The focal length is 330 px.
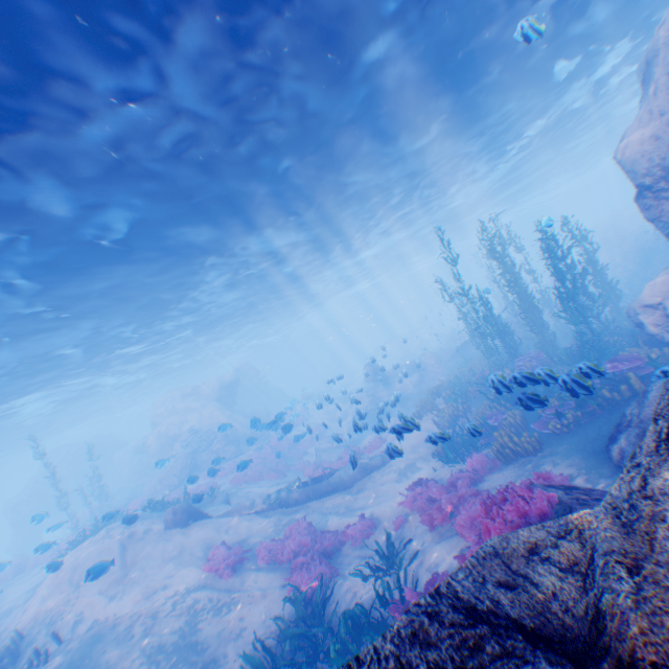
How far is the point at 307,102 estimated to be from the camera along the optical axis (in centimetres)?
1019

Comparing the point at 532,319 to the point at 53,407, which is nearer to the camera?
the point at 532,319

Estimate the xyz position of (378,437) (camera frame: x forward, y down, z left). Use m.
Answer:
(18.23, 5.61, -2.42)

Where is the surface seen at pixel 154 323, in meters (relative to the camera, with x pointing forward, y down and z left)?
(22.52, -0.74, 12.14)

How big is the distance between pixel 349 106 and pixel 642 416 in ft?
38.9

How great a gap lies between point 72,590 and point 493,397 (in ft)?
57.4

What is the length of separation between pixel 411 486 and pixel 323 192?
13.4 meters

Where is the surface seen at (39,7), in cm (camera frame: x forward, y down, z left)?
(543, -530, 479)

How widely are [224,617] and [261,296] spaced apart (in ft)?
75.2

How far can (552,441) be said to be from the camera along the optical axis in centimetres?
941

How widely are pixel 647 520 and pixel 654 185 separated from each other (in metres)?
11.7

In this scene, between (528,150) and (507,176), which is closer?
(528,150)

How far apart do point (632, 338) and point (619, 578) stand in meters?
14.7

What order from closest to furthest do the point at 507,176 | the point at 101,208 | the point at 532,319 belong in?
the point at 101,208 < the point at 532,319 < the point at 507,176

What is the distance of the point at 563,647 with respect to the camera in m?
2.04

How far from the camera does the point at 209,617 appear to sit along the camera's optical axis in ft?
31.0

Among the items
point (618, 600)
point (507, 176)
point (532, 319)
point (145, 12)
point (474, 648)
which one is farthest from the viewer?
point (507, 176)

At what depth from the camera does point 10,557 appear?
47.8 metres

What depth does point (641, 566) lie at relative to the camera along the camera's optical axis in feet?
6.86

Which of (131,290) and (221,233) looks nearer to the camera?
(221,233)

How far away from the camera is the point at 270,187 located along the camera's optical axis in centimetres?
1360

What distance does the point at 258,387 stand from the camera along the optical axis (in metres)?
42.6

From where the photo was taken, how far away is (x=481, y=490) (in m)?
8.52
